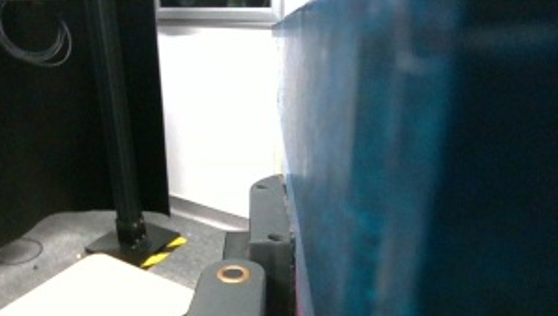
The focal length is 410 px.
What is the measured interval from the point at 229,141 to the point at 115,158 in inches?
18.68

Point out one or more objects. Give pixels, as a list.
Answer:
- blue book [450,146]

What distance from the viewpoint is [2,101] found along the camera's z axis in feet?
4.59

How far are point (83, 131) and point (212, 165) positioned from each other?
562 millimetres

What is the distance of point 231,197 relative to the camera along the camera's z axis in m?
1.88

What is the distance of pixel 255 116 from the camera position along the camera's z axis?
5.464ft

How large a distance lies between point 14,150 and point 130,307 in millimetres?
1206

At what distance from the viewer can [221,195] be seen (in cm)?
190.1

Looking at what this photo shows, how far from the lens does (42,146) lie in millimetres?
1573

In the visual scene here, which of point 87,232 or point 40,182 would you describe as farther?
point 87,232

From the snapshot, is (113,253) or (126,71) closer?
(126,71)

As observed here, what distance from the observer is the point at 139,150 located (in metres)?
1.64

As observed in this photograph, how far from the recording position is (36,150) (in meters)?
1.56

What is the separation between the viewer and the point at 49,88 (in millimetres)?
1524

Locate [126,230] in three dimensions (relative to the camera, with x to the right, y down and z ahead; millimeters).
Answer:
(-669, 320, 1738)

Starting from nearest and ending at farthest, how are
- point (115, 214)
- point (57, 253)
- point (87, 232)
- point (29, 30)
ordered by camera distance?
point (29, 30)
point (57, 253)
point (87, 232)
point (115, 214)

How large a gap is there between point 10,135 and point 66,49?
37.8 cm

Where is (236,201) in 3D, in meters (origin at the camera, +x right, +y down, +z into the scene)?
(-0.198, 0.201, 1.875)
